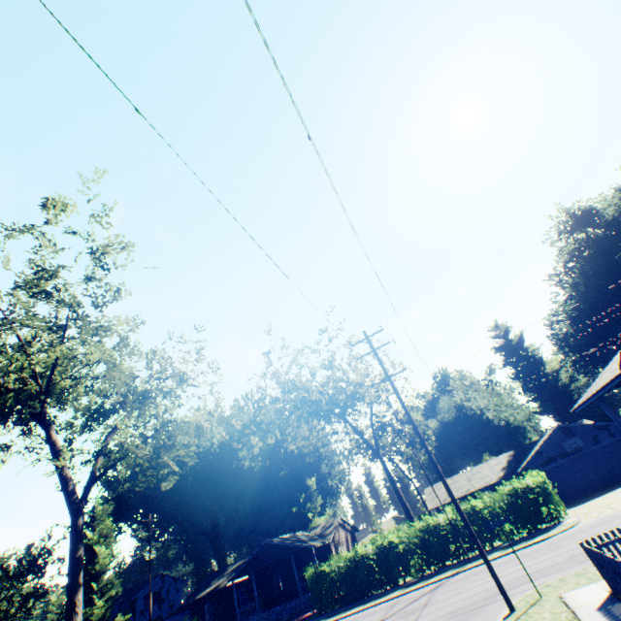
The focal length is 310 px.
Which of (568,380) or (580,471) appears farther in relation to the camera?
(568,380)

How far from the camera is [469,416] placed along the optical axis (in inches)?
2416

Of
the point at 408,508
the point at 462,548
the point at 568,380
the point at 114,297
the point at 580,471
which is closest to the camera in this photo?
the point at 114,297

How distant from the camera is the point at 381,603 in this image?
2003cm

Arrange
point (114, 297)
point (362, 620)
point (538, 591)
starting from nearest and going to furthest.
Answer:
point (538, 591)
point (114, 297)
point (362, 620)

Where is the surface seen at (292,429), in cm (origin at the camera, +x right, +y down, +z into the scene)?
(-348, 2306, 6025)

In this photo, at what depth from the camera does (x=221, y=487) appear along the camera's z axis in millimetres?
61656

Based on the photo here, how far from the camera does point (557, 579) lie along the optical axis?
11.5m

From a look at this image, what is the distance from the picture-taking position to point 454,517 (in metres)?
24.2

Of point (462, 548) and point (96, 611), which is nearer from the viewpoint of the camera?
point (462, 548)

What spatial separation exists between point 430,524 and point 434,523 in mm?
573

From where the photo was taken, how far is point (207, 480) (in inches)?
2362

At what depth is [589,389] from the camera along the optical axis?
395 inches

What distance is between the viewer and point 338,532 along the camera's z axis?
130ft

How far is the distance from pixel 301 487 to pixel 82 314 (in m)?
58.3

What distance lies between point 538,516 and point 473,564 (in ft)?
20.3

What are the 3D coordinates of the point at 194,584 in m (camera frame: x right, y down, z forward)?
(-26.21, 61.96, 70.19)

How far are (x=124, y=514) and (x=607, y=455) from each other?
7091 centimetres

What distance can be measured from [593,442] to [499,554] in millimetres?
18768

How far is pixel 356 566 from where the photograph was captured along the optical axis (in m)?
24.6

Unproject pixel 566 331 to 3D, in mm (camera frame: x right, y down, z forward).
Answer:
(38290, 3124, 46500)

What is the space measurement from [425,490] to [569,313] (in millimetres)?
33025

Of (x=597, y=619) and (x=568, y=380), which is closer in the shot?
(x=597, y=619)
